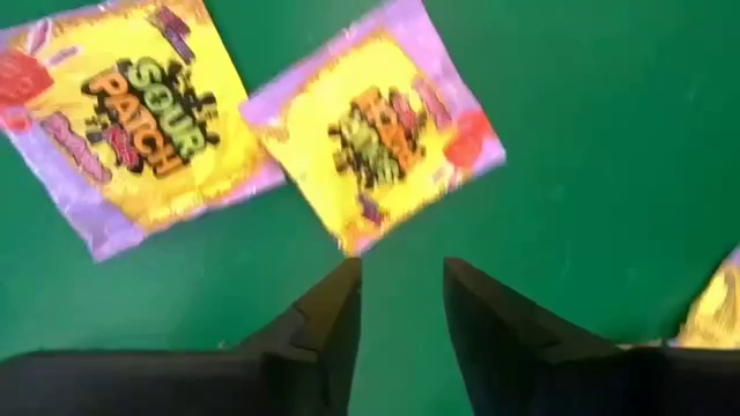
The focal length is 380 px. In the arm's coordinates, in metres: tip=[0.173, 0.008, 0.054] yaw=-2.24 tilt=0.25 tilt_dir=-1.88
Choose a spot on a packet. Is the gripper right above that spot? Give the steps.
Packet: pixel (121, 90)
Where the gripper would land: (367, 223)
Error right in the picture ≈ -0.087 m
Error up in the picture ≈ 0.054 m
Picture right, in the arm's axes = (cos(yaw), sin(yaw)) = (cos(-2.24), sin(-2.24)) = (-0.620, -0.784)
Picture up, in the arm's axes = (-sin(yaw), cos(yaw)) = (0.784, -0.620)
Move = error right × picture right + error up × picture up = -0.087 × (-0.620, -0.784) + 0.054 × (0.784, -0.620) = (0.096, 0.035) m
Target = tip + move = (0.173, 0.008) + (0.096, 0.035) = (0.269, 0.043) m
Distance to move = √(0.096² + 0.035²) = 0.102 m
Lined up (within 0.02 m)? 0.102 ≥ 0.02, so no
